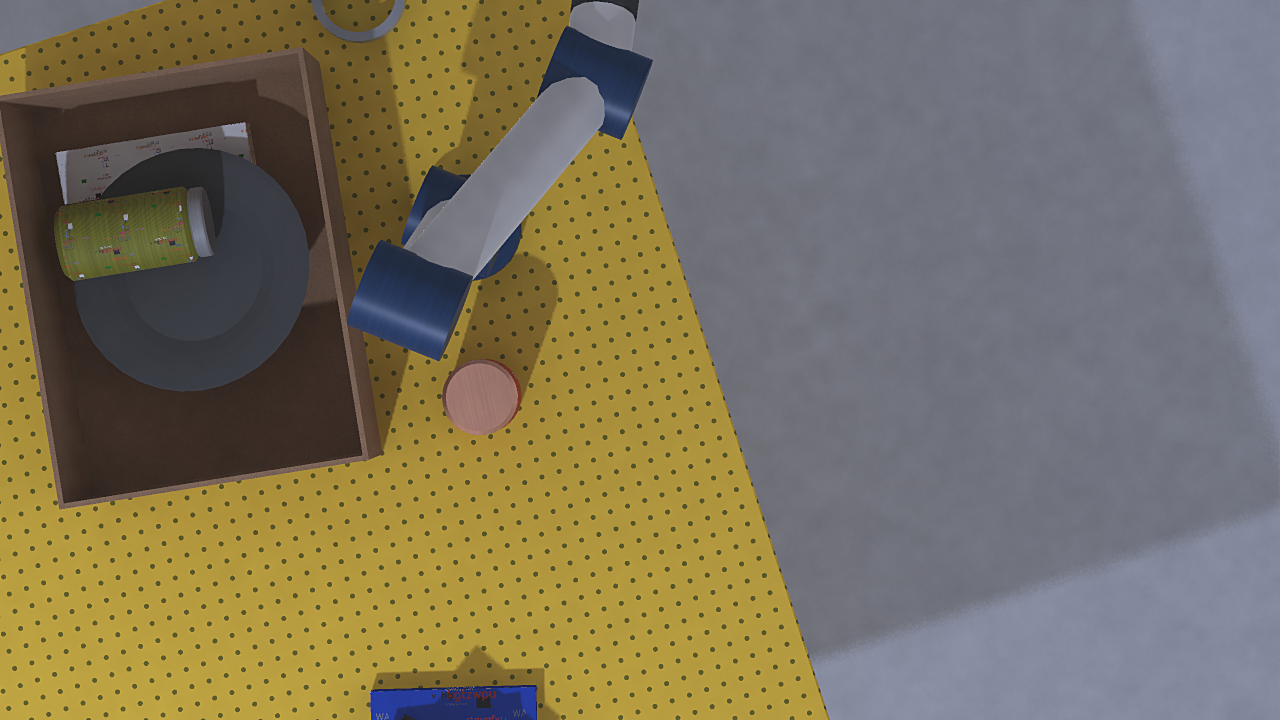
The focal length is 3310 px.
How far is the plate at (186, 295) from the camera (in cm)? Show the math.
True span ≈ 24.0 cm
Opposite edges: (159, 387), (230, 154)
Span in the image = √((230 - 159)² + (387 - 154)²) = 244 px
Depth = focal length · true span / span in the image = 3310 · 24.0 / 244 = 325.6 cm
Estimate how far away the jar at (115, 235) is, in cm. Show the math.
True span ≈ 15.3 cm
Opposite edges: (56, 245), (212, 220)
Span in the image = √((212 - 56)² + (245 - 220)²) = 158 px
Depth = focal length · true span / span in the image = 3310 · 15.3 / 158 = 320.5 cm
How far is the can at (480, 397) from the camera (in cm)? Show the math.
True span ≈ 7.6 cm
Opposite edges: (442, 397), (520, 397)
Span in the image = 520 - 442 = 78 px
Depth = focal length · true span / span in the image = 3310 · 7.6 / 78 = 322.5 cm
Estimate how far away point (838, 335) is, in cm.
428.4
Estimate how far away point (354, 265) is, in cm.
333.7
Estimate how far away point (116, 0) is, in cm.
428.2
